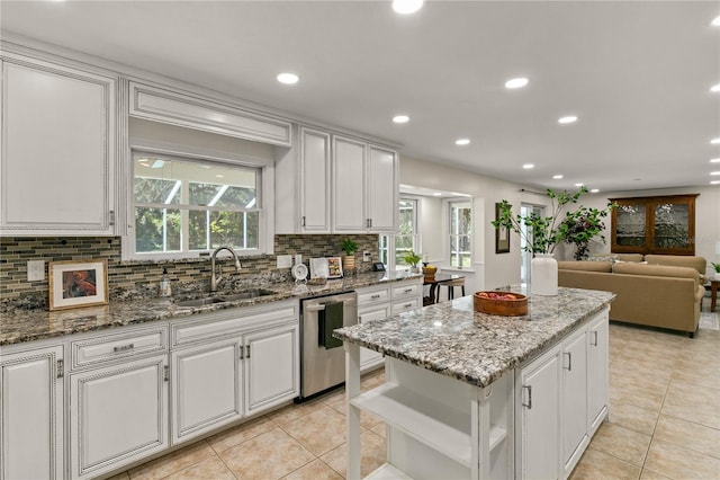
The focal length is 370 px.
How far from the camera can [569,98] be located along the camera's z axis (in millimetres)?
2787

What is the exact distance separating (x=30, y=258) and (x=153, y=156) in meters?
1.02

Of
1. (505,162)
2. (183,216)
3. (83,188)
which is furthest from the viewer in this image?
(505,162)

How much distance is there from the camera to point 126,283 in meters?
2.52

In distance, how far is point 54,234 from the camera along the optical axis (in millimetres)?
2049

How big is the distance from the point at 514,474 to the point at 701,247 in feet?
30.1

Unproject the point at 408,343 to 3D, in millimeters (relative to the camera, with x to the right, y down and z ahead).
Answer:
(212, 447, 1589)

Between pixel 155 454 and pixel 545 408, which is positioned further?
pixel 155 454

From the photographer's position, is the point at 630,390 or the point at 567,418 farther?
the point at 630,390

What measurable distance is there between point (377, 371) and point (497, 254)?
13.2 ft

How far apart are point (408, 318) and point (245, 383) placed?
1.29 m

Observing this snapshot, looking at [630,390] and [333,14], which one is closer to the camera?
[333,14]

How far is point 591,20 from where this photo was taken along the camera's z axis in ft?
5.80

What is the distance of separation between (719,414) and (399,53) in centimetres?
348

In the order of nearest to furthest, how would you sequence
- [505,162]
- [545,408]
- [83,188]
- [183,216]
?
[545,408]
[83,188]
[183,216]
[505,162]

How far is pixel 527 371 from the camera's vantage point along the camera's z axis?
1508 millimetres

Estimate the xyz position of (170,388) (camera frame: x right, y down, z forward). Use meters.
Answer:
(-1.13, 0.88, 2.18)

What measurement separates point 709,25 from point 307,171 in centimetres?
269

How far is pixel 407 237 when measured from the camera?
20.3 feet

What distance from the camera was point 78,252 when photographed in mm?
2340

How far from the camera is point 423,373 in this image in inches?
68.6

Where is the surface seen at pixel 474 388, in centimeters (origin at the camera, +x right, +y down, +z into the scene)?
(40, 51, 127)

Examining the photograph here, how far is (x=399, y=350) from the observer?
4.89 feet
